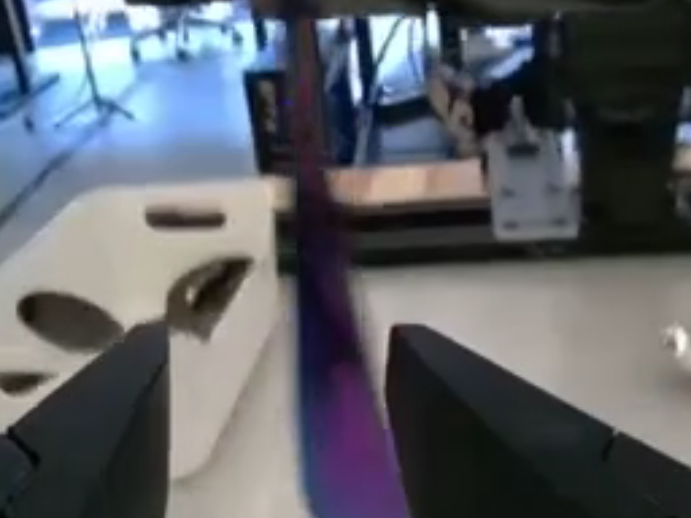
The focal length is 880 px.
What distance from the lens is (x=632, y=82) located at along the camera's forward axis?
0.531 m

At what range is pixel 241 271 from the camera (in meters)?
0.515

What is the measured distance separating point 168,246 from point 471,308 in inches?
7.30

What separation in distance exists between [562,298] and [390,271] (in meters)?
0.112

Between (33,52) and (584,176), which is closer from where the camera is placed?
(584,176)

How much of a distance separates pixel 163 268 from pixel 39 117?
386.0 centimetres

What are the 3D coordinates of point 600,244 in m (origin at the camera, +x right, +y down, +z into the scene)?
(0.155, -0.010, 0.578)

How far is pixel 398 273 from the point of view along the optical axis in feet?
1.929

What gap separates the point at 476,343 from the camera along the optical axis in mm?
506

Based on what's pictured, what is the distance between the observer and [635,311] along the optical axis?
517mm

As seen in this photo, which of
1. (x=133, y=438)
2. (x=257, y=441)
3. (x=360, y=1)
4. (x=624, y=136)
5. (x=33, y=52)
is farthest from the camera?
(x=33, y=52)

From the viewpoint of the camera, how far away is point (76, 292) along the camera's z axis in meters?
0.523

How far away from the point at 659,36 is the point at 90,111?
3.844 metres

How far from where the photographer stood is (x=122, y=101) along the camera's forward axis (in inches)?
159.71

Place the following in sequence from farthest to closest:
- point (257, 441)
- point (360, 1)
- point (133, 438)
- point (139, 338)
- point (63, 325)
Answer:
point (63, 325)
point (257, 441)
point (360, 1)
point (139, 338)
point (133, 438)

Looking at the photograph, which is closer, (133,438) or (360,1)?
(133,438)

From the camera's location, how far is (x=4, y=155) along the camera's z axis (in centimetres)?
364.4

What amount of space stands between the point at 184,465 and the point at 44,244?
0.170 m

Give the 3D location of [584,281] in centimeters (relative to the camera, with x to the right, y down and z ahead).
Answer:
(13.9, 1.3, 55.4)

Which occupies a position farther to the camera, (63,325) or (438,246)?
(438,246)

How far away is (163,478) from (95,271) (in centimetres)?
46.3

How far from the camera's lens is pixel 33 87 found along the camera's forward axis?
436.2 cm

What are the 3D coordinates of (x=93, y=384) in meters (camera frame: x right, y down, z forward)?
(-0.025, 0.012, 0.084)
